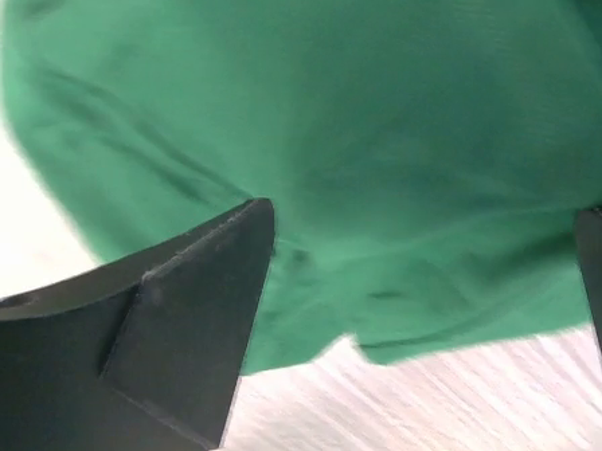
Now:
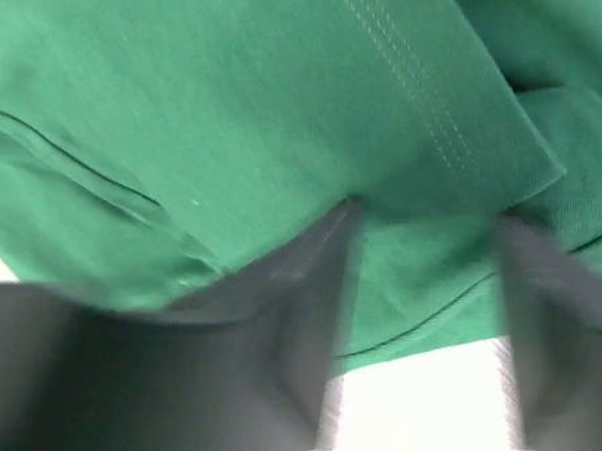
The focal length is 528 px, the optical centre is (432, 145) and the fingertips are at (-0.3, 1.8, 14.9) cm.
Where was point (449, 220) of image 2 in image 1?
[537, 210]
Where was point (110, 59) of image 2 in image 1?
[212, 42]
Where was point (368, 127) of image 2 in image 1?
[465, 118]
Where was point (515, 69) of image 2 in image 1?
out of view
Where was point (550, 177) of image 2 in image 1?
out of view
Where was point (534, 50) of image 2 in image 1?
out of view
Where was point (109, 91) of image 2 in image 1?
[207, 73]
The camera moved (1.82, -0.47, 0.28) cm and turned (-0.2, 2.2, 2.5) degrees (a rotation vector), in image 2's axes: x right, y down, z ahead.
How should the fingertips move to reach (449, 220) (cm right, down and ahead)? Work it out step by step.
In image 1: (537, 210)
Lens distortion: small
Corrected for the turn = (537, 210) rotated by (0.2, -2.2, -2.5) degrees = (519, 204)
Disparity in x = 519 − 449 = 70 px
Pixels from centre = 519 − 432 = 87 px
Depth = (focal length × move right − pixels from centre × move ahead) ÷ disparity = (528 × 1.82 − 87 × 0.28) ÷ 70 = (960.96 − 24.36) ÷ 70 = 936.6 ÷ 70 = 13.4 cm
Right of the camera = (x − centre x) × depth ÷ focal length = (449 − 432) × 13.4 ÷ 528 = 0.4 cm
Down from the camera = (y − centre y) × depth ÷ focal length = (220 − 145) × 13.4 ÷ 528 = 1.9 cm
From the fingertips = (right, down, depth) − fingertips = (0.4, 1.9, 13.4) − (-0.3, 1.8, 14.9) = (0.7, 0.1, -1.5) cm
Would closing now pinch that exact spot? maybe
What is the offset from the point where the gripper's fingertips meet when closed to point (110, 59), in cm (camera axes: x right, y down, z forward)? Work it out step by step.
In image 1: (212, 42)
Lens distortion: small
Corrected for the turn = (212, 42) rotated by (0.2, -2.2, -2.5) degrees = (183, 49)
Disparity in x = 183 − 110 = 73 px
Pixels from centre = 183 − 432 = -249 px
Depth = (focal length × move right − pixels from centre × move ahead) ÷ disparity = (528 × 1.82 − (-249) × 0.28) ÷ 73 = (960.96 − (-69.72)) ÷ 73 = 1030.68 ÷ 73 = 14.1 cm
Right of the camera = (x − centre x) × depth ÷ focal length = (110 − 432) × 14.1 ÷ 528 = -8.6 cm
Down from the camera = (y − centre y) × depth ÷ focal length = (59 − 145) × 14.1 ÷ 528 = -2.3 cm
From the fingertips = (right, down, depth) − fingertips = (-8.6, -2.3, 14.1) − (-0.3, 1.8, 14.9) = (-8.3, -4.1, -0.8) cm
Would closing now pinch that exact spot? no
